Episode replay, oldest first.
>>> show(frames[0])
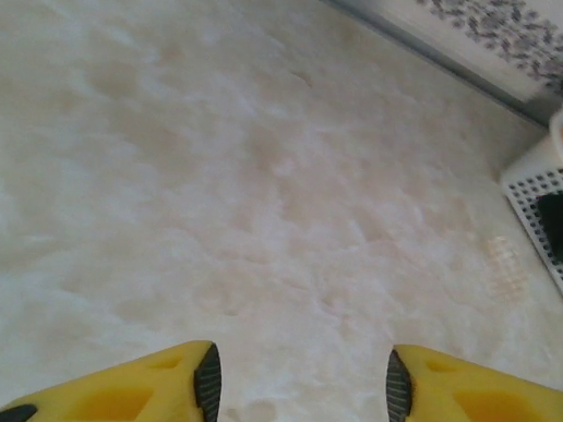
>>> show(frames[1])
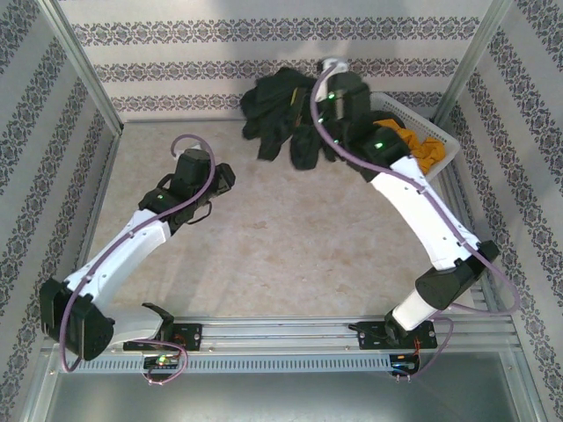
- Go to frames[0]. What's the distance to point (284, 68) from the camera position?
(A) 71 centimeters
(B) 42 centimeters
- (B) 42 centimeters
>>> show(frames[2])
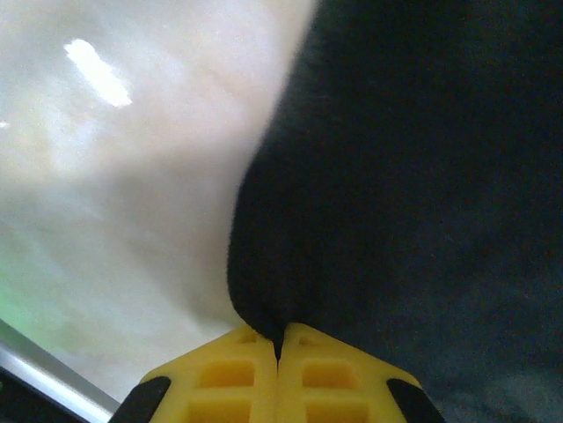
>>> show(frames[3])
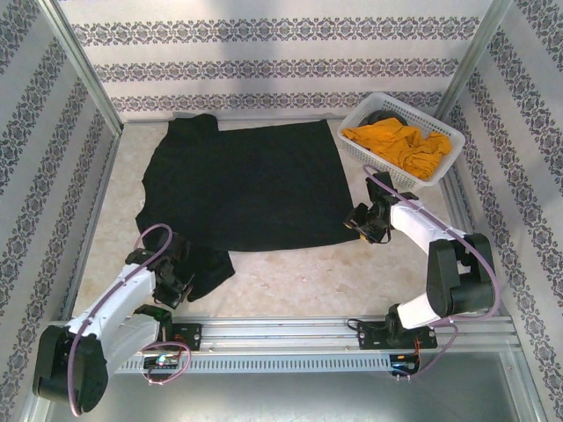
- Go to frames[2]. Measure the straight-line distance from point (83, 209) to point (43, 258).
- 2 centimeters
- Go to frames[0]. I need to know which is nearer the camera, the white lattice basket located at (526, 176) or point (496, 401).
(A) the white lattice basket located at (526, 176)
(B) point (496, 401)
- (B) point (496, 401)
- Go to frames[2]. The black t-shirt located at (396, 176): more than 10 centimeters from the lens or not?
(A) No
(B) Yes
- (A) No
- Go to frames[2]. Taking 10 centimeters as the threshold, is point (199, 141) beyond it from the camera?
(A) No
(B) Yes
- (A) No
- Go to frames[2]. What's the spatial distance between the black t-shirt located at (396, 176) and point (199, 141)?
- 4 centimeters
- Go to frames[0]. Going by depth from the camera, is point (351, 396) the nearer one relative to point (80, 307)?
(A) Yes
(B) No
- (B) No
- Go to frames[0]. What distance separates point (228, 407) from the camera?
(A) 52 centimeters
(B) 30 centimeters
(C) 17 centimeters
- (B) 30 centimeters
